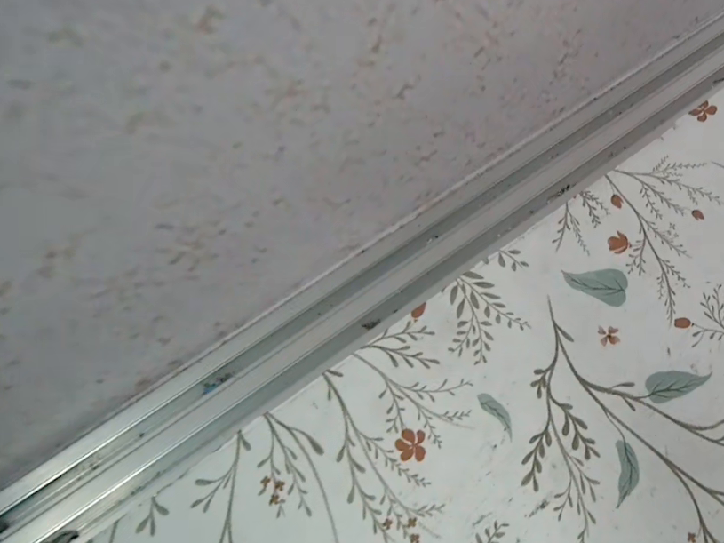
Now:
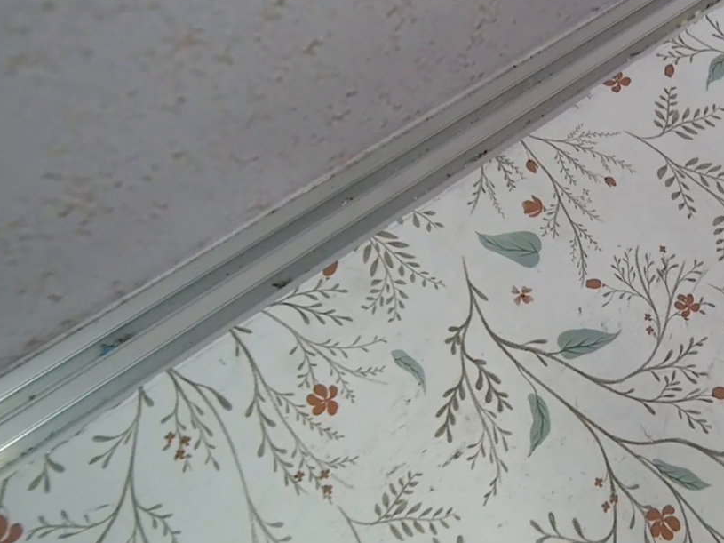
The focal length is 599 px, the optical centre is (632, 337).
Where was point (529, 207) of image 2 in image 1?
[615, 244]
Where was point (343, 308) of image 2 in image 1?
[430, 351]
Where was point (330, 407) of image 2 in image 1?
[417, 453]
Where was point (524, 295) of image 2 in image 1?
[610, 336]
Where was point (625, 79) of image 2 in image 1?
[711, 107]
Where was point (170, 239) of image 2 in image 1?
[269, 281]
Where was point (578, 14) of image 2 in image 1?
[660, 43]
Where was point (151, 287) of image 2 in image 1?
[251, 328]
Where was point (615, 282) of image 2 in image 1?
[704, 320]
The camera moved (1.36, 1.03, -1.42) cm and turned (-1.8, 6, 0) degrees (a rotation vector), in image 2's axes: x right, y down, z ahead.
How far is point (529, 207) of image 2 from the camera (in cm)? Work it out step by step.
Same point in image 1: (615, 244)
Lens distortion: small, but non-square pixels can throw off triangulation
Depth: about 31.9 cm
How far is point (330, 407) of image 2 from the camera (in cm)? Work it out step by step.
Same point in image 1: (417, 453)
Lens distortion: small, but non-square pixels can throw off triangulation
Depth: about 26.6 cm
